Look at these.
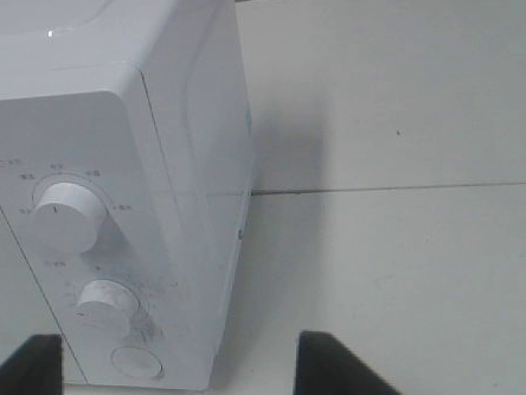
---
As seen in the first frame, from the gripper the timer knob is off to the left.
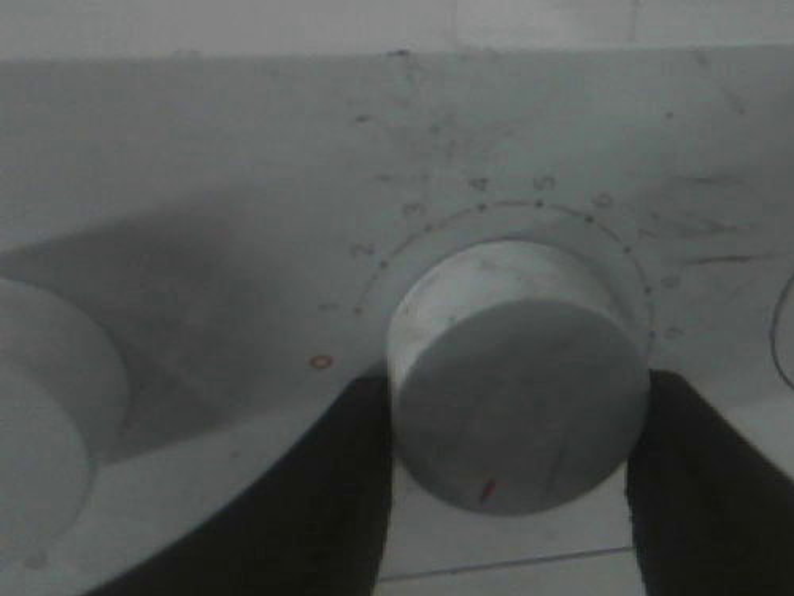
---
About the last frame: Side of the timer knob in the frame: right.
